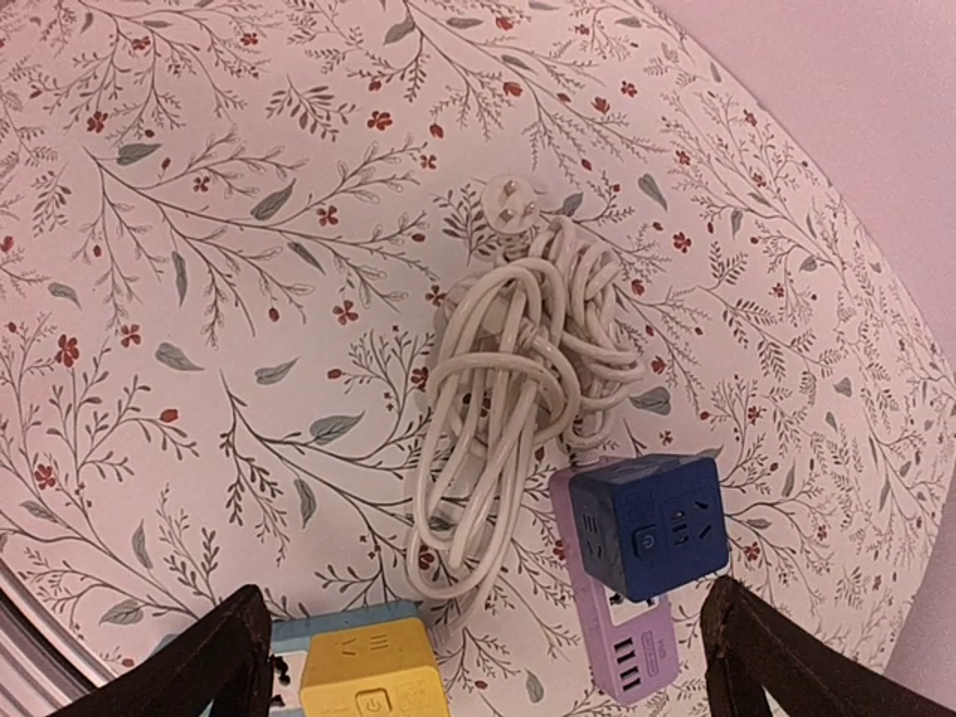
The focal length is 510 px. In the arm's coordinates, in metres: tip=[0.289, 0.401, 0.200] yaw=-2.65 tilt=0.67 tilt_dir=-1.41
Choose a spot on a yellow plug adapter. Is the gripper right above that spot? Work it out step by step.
Yellow plug adapter: at (369, 671)
Spot straight below the gripper: (399, 515)
Offset right in the picture ≈ -0.023 m
Offset up in the picture ≈ -0.057 m
Picture right, in the arm's axes = (cos(yaw), sin(yaw)) = (cos(-2.65), sin(-2.65)) = (-0.882, -0.472)
Picture up, in the arm's axes = (-sin(yaw), cos(yaw)) = (0.472, -0.882)
Move = offset right × picture right + offset up × picture up = -0.023 × (-0.882, -0.472) + (-0.057) × (0.472, -0.882) = (-0.007, 0.061) m
Goal = tip + move = (0.289, 0.401) + (-0.007, 0.061) = (0.282, 0.462) m
Length of the move = √((-0.007)² + 0.061²) = 0.061 m
Lined up (within 0.02 m)? 0.061 ≥ 0.02, so no
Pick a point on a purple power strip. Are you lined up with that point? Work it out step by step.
Purple power strip: at (632, 653)
Spot straight below the gripper: (399, 515)
Offset right in the picture ≈ 0.133 m
Offset up in the picture ≈ -0.093 m
Picture right, in the arm's axes = (cos(yaw), sin(yaw)) = (cos(-2.65), sin(-2.65)) = (-0.882, -0.472)
Picture up, in the arm's axes = (-sin(yaw), cos(yaw)) = (0.472, -0.882)
Move = offset right × picture right + offset up × picture up = 0.133 × (-0.882, -0.472) + (-0.093) × (0.472, -0.882) = (-0.161, 0.019) m
Goal = tip + move = (0.289, 0.401) + (-0.161, 0.019) = (0.128, 0.420) m
Length of the move = √((-0.161)² + 0.019²) = 0.162 m
Lined up (within 0.02 m)? 0.162 ≥ 0.02, so no
